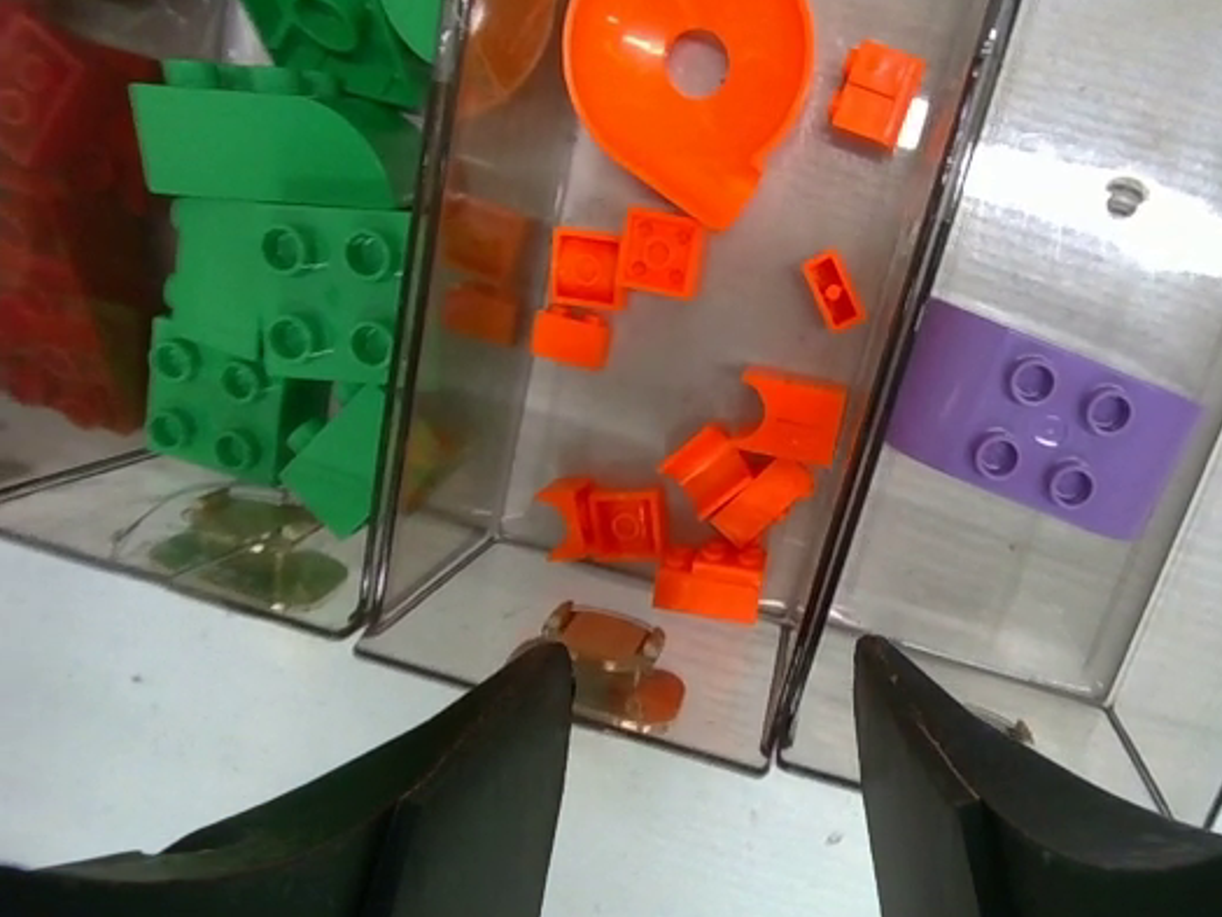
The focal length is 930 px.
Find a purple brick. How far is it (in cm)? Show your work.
Location: (1006, 411)
Edge pixels: (1008, 499), (1067, 351)
Size in the image = √((1067 - 1008)² + (499 - 351)²) = 159 px
Real size ≈ 3.1 cm
Distance = focal length · real size / size in the image = 930 · 3.1 / 159 = 18.1 cm
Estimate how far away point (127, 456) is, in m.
0.207
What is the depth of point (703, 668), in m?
0.191
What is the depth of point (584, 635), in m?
0.191
